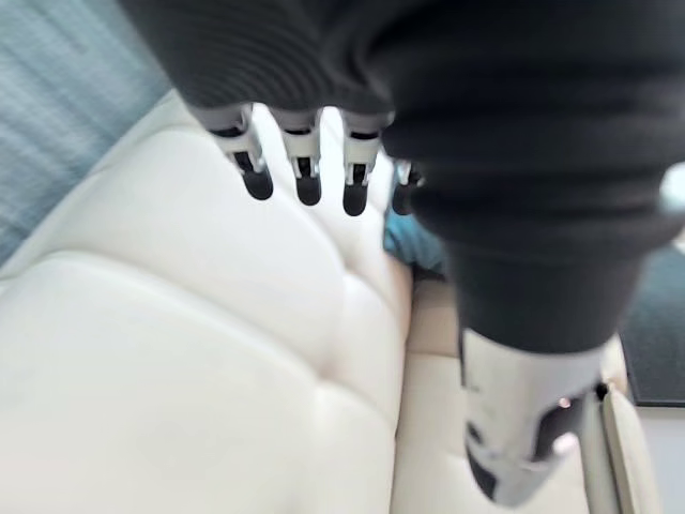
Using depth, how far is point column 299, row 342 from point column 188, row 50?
Approximately 38.0 centimeters.
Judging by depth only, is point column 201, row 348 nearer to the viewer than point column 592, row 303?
Nope
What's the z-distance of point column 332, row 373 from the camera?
Its depth is about 46.0 centimeters.
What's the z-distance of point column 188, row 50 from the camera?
About 6.2 centimeters from the camera.
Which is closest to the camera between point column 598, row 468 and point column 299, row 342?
Point column 299, row 342, I think.
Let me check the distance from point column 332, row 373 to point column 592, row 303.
Best guess: 43.1 centimeters.
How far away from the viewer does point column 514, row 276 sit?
Maybe 6.1 centimeters.
